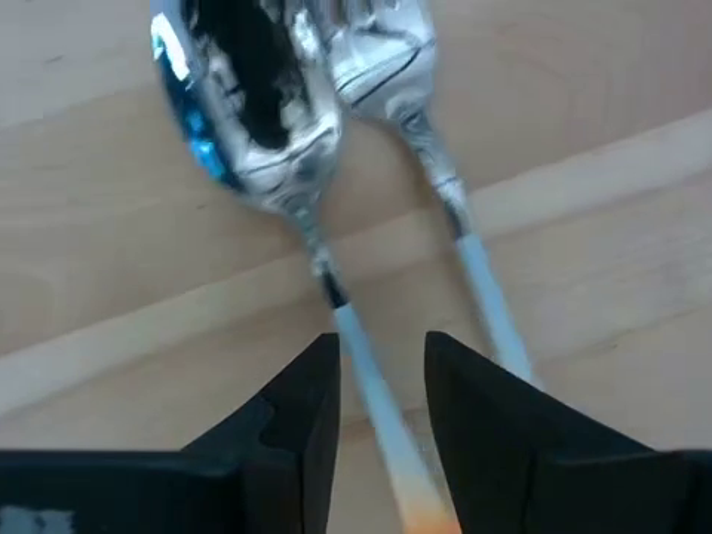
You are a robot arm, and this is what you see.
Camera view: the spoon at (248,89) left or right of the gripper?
Left
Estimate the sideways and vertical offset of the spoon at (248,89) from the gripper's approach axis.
0.027 metres to the left; 0.057 metres up
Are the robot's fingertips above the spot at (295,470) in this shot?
Yes
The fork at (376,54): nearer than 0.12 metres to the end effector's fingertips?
Yes
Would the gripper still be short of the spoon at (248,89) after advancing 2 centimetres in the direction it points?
No
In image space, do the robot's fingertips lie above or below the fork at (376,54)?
Below
